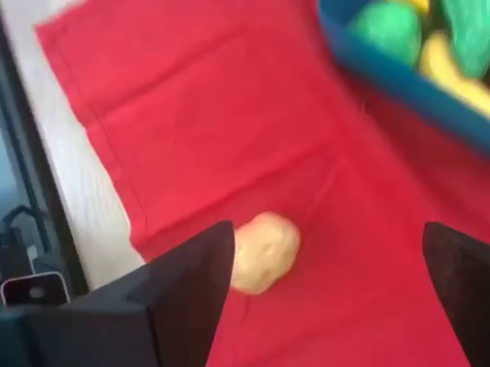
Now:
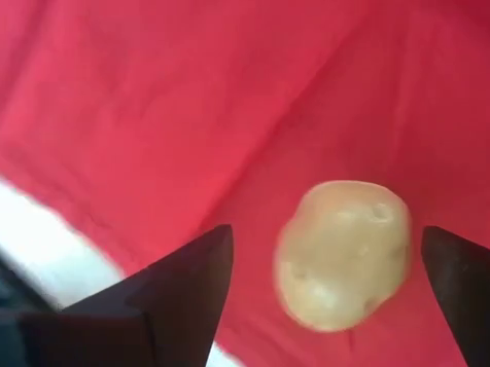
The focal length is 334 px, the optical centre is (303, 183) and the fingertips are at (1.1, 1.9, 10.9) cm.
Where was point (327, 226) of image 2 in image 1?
[260, 230]
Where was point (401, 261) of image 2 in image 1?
[287, 259]
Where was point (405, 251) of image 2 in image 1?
[290, 255]
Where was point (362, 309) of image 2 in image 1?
[260, 275]
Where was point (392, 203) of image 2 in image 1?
[294, 230]
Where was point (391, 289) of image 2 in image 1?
[280, 271]
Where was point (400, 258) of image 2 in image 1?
[288, 257]
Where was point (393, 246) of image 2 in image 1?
[286, 249]
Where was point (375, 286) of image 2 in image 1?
[271, 265]
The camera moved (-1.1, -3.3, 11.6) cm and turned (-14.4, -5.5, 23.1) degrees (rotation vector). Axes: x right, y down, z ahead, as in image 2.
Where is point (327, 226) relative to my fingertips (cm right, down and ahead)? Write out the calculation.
Same point in image 1: (260, 230)
Lens distortion: small
Corrected for the turn = (260, 230) rotated by (14.4, 5.5, -23.1) degrees = (297, 154)
Shift in y = 154 − 226 = -72 px
Pixels from centre = 154 − 183 = -29 px
Depth = (focal length × move down − pixels from centre × move ahead) ÷ shift = (334 × (-3.3) − (-29) × 11.6) ÷ (-72) = (-1102.2 − (-336.4)) ÷ (-72) = -765.8 ÷ (-72) = 10.6 cm
Right of the camera = (x − centre x) × depth ÷ focal length = (327 − 303) × 10.6 ÷ 334 = 0.8 cm
Down from the camera = (y − centre y) × depth ÷ focal length = (226 − 183) × 10.6 ÷ 334 = 1.4 cm
Offset = (right, down, depth) − fingertips = (0.8, 1.4, 10.6) − (1.1, 1.9, 10.9) = (-0.3, -0.5, -0.3) cm
Between the fingers? yes
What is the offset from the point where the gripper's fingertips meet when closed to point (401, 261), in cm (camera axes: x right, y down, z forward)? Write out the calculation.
Same point in image 1: (287, 259)
Lens distortion: small
Corrected for the turn = (287, 259) rotated by (14.4, 5.5, -23.1) degrees = (332, 170)
Shift in y = 170 − 261 = -91 px
Pixels from centre = 170 − 183 = -13 px
Depth = (focal length × move down − pixels from centre × move ahead) ÷ shift = (334 × (-3.3) − (-13) × 11.6) ÷ (-91) = (-1102.2 − (-150.8)) ÷ (-91) = -951.4 ÷ (-91) = 10.5 cm
Right of the camera = (x − centre x) × depth ÷ focal length = (401 − 303) × 10.5 ÷ 334 = 3.1 cm
Down from the camera = (y − centre y) × depth ÷ focal length = (261 − 183) × 10.5 ÷ 334 = 2.5 cm
Offset = (right, down, depth) − fingertips = (3.1, 2.5, 10.5) − (1.1, 1.9, 10.9) = (2.0, 0.6, -0.4) cm
Between the fingers? maybe
